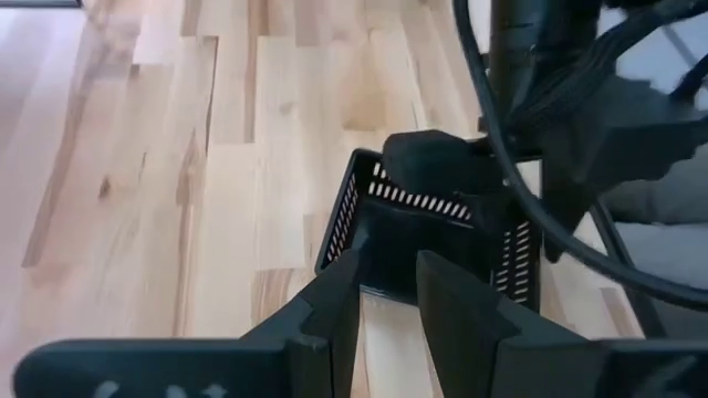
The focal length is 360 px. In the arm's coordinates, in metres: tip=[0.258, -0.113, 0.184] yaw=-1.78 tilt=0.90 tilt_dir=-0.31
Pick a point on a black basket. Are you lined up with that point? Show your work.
Black basket: at (389, 222)
Spot straight below the gripper: (337, 360)
Error right in the image ≈ 0.045 m
Error up in the image ≈ 0.118 m
Image right, in the arm's axes = (cos(yaw), sin(yaw)) = (cos(-1.78), sin(-1.78)) = (-0.208, -0.978)
Image up, in the arm's axes = (-sin(yaw), cos(yaw)) = (0.978, -0.208)
Move = error right * image right + error up * image up = 0.045 * (-0.208, -0.978) + 0.118 * (0.978, -0.208) = (0.106, -0.069) m
New position = tip + move = (0.258, -0.113) + (0.106, -0.069) = (0.364, -0.182) m
Length of the move = sqrt(0.106^2 + (-0.069)^2) = 0.126 m
Lined up (within 0.02 m)? 0.126 >= 0.02, so no
